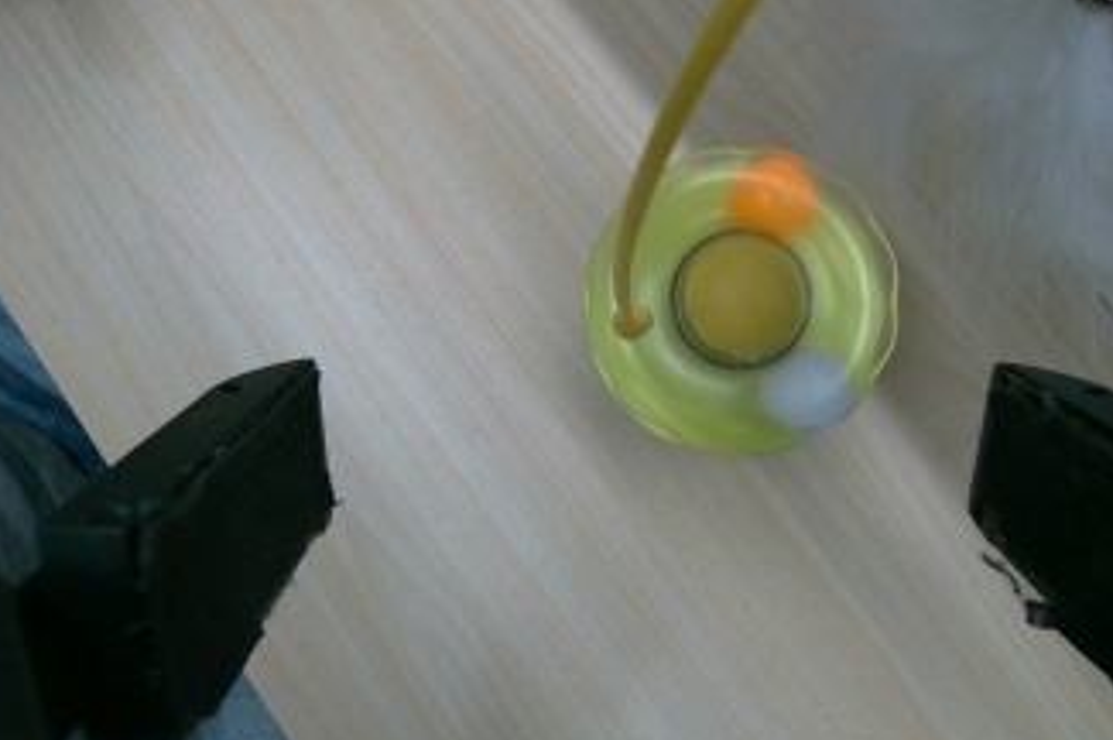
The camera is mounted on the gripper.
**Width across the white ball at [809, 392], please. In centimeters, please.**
2.2cm wide.

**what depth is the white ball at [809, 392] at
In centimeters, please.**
19.8cm, roughly.

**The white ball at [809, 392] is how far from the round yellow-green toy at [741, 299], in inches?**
Estimated: 1.2in.

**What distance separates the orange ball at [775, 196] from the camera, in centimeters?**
Around 19.9cm.

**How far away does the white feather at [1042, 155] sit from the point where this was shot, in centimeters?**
24.5cm or so.

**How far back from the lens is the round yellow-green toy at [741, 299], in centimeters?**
The camera is 20.1cm from the round yellow-green toy at [741, 299].

